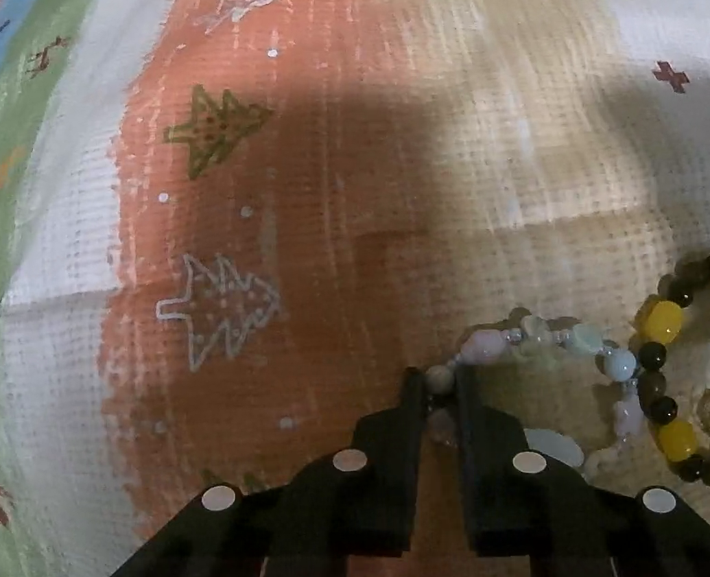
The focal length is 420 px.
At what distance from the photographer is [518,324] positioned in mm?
112

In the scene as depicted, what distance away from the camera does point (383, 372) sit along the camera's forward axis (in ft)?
0.373

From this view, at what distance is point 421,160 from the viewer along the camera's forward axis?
5.08 inches

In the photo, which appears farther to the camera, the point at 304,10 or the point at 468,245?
the point at 304,10

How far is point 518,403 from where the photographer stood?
108mm

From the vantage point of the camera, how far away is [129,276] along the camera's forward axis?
0.420 feet

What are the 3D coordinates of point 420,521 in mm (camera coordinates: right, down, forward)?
(15, 63, 101)

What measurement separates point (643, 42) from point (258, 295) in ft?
0.623

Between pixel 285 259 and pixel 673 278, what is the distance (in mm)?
124

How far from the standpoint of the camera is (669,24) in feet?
0.437

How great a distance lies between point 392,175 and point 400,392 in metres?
0.066

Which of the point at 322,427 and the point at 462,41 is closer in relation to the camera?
the point at 322,427

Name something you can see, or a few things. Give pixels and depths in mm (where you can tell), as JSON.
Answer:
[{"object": "striped cloth", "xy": [307, 101], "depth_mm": 139}, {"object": "pale pastel bead bracelet", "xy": [558, 342]}]

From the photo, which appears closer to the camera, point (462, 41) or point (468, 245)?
point (468, 245)

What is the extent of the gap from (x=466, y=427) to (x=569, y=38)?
0.157 m

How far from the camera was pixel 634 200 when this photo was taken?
0.116 metres

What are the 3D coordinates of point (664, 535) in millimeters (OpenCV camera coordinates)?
(46, 40, 44)

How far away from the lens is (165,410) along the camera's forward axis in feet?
0.379
